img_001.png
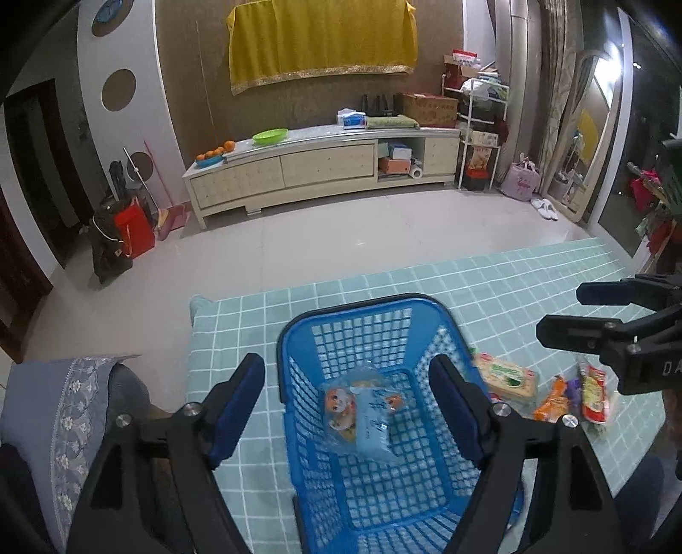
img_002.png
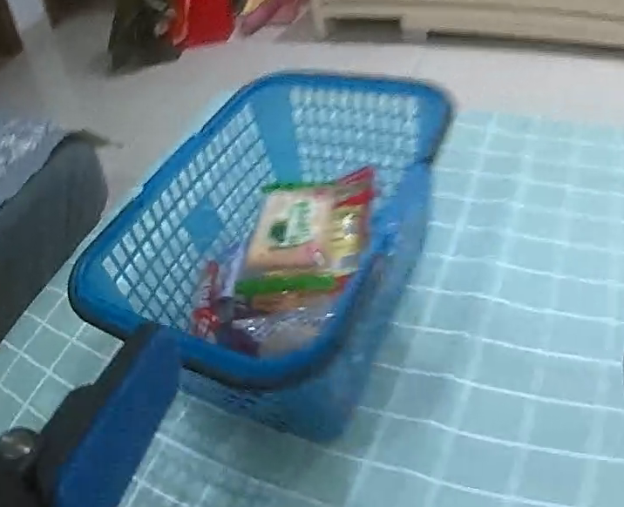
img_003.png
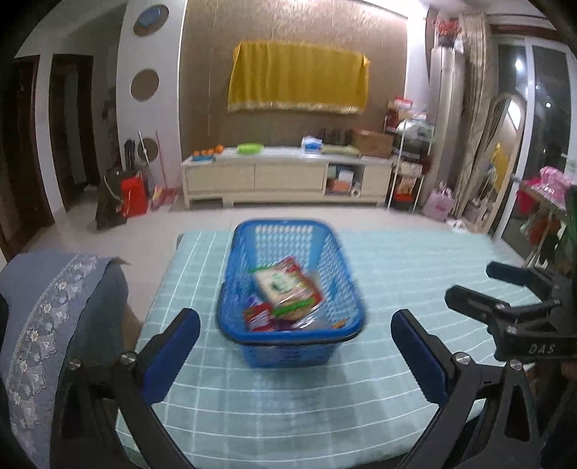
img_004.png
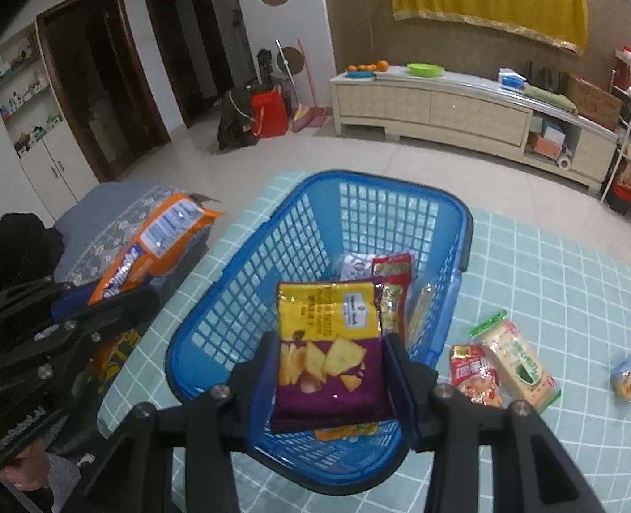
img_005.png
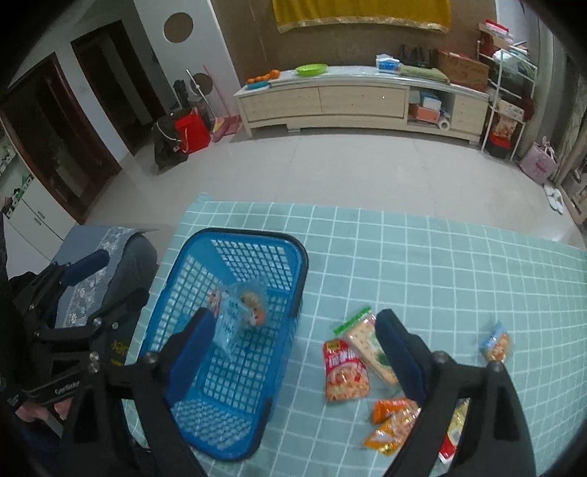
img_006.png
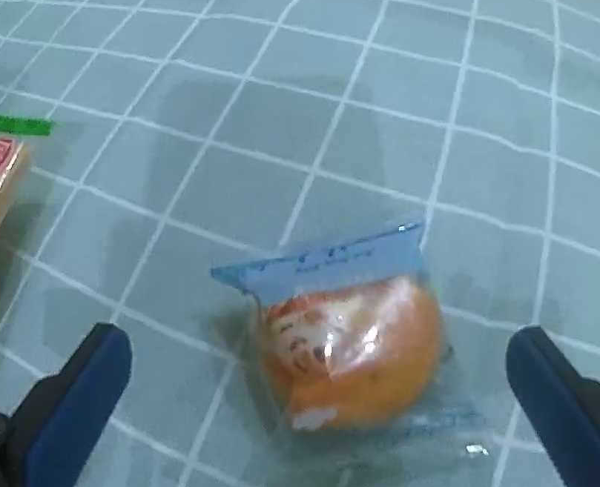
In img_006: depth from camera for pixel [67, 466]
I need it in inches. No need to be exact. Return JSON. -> {"result_in": 3}
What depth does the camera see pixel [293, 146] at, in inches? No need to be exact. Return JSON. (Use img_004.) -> {"result_in": 57}
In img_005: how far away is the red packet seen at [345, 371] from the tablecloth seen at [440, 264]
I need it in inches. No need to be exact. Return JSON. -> {"result_in": 9}
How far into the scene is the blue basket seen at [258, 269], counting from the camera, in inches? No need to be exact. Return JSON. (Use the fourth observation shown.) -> {"result_in": 9}
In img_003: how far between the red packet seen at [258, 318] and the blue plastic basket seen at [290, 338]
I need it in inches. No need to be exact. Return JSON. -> {"result_in": 5}
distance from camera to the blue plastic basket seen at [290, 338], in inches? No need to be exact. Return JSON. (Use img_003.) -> {"result_in": 9}
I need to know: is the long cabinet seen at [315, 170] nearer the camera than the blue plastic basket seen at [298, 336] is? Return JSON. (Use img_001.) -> {"result": false}
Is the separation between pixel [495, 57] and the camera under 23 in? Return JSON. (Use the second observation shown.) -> {"result": false}
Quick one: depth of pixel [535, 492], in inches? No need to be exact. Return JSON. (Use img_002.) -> {"result_in": 10}
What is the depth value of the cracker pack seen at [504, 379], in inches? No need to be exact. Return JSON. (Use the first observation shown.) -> {"result_in": 11}
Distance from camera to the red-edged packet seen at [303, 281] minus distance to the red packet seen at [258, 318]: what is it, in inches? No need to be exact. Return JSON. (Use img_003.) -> {"result_in": 2}
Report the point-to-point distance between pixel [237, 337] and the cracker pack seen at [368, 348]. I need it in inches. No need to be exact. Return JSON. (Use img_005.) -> {"result_in": 6}
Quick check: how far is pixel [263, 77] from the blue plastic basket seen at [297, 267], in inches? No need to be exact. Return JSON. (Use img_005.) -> {"result_in": 53}
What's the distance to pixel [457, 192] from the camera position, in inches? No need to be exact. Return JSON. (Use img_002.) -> {"result_in": 17}
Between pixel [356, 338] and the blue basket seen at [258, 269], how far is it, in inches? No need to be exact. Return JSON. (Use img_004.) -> {"result_in": 6}
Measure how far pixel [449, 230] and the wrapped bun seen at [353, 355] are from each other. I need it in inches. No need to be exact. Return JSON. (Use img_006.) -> {"result_in": 2}
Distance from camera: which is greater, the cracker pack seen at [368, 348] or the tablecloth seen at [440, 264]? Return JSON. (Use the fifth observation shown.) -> {"result": "tablecloth"}
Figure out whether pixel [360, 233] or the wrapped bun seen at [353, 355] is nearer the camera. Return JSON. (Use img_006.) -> {"result": "wrapped bun seen at [353, 355]"}
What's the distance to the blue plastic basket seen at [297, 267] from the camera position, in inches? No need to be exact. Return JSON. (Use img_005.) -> {"result_in": 9}
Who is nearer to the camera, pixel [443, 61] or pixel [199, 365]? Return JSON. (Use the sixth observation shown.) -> {"result": "pixel [199, 365]"}
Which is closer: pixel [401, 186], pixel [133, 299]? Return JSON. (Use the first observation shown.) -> {"result": "pixel [133, 299]"}
